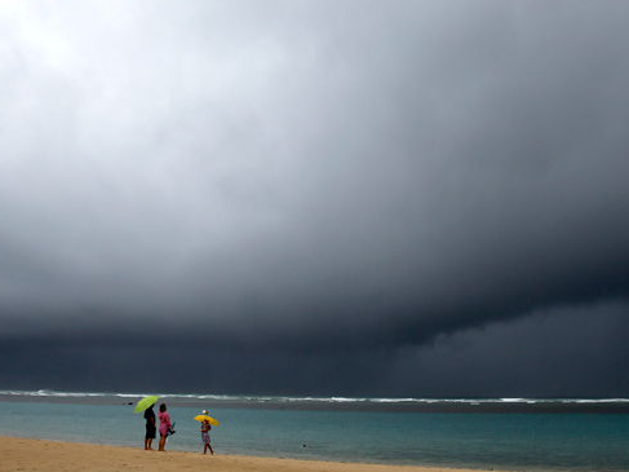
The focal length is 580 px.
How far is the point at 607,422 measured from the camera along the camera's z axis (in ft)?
232

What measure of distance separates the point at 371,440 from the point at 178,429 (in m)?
17.6

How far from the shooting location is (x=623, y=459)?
3192cm

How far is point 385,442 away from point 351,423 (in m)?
26.8

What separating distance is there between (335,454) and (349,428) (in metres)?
25.4

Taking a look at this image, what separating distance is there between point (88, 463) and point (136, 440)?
22.0 metres

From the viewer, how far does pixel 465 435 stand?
51242 millimetres

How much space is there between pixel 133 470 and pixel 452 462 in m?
18.1

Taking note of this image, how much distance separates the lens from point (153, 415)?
3108 cm

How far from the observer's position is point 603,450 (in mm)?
37011

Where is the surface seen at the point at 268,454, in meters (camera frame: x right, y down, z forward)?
(-2.65, 13.14, 34.69)

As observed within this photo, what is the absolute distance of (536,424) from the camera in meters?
66.0

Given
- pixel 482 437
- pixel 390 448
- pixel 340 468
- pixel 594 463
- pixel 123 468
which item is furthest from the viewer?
pixel 482 437

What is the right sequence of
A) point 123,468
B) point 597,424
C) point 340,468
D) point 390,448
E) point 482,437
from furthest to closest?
point 597,424, point 482,437, point 390,448, point 340,468, point 123,468

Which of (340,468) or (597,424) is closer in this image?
(340,468)

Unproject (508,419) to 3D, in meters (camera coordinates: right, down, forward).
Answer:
(26.97, 25.59, 77.48)

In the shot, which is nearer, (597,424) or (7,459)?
(7,459)

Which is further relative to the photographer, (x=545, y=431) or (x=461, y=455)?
(x=545, y=431)

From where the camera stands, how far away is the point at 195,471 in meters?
20.8

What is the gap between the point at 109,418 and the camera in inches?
2788

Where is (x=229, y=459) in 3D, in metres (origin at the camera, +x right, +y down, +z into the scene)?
(-3.70, 10.04, 26.06)

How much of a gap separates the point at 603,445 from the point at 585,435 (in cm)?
1065

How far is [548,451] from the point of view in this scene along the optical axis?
119ft
